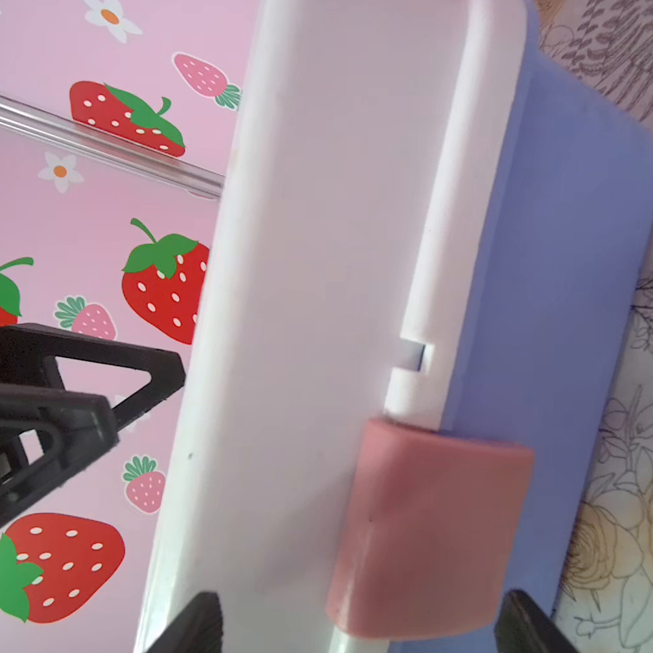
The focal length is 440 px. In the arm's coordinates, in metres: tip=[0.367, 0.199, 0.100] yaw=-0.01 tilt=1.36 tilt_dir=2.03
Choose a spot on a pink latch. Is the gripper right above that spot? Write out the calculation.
Pink latch: at (424, 529)
Spot straight below the gripper: (627, 630)
Error right in the image ≈ 0.009 m, ignoring height (the point only appears left of the landing spot because of the viewpoint)
Error up in the image ≈ 0.017 m
Image right, in the arm's axes = (cos(yaw), sin(yaw)) = (cos(-0.01), sin(-0.01)) = (1.000, -0.010)
Image up, in the arm's axes = (-sin(yaw), cos(yaw)) = (0.010, 1.000)
Move = error right × image right + error up × image up = 0.009 × (1.000, -0.010) + 0.017 × (0.010, 1.000) = (0.009, 0.017) m
Target = tip + move = (0.367, 0.199) + (0.009, 0.017) = (0.376, 0.216) m
Length of the move = √(0.009² + 0.017²) = 0.019 m
Lined up (within 0.02 m)? 0.019 < 0.02, so yes
